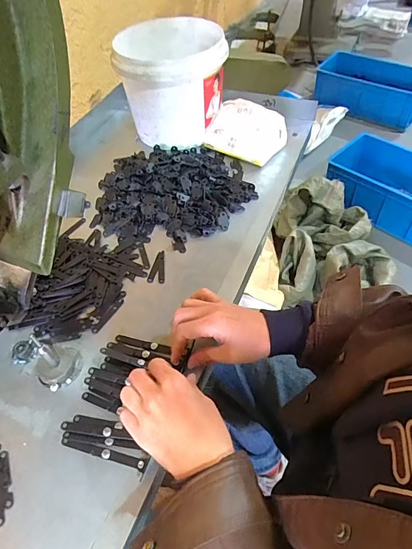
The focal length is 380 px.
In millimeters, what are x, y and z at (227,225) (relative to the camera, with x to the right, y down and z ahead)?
(32, -72, 544)

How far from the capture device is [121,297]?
476 mm

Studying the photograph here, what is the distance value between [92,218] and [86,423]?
0.315m

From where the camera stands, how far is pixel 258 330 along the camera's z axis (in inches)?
14.72

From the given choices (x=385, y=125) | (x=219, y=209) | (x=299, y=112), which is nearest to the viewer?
(x=219, y=209)

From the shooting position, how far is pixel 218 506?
9.93 inches

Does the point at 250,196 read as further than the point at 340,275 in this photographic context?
Yes

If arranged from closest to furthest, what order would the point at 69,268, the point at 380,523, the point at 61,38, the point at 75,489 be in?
1. the point at 380,523
2. the point at 61,38
3. the point at 75,489
4. the point at 69,268

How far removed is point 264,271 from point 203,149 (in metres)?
0.771

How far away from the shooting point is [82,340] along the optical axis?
44.1 cm

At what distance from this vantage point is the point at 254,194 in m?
0.588

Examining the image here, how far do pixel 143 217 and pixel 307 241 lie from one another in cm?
94.2

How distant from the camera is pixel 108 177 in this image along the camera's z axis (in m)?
0.634

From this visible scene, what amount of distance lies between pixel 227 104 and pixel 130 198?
23.5 centimetres

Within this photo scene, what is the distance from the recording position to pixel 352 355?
320 mm

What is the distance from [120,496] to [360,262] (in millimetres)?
1240

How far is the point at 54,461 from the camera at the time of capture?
360 millimetres

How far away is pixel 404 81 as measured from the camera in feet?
6.894

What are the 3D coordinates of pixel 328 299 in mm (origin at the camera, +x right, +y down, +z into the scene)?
(127, 26, 389)

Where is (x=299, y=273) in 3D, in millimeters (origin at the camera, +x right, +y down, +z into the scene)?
(334, -4, 1335)

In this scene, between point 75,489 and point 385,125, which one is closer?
point 75,489

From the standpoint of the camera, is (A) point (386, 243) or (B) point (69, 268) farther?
(A) point (386, 243)

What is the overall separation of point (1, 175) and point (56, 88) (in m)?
0.072
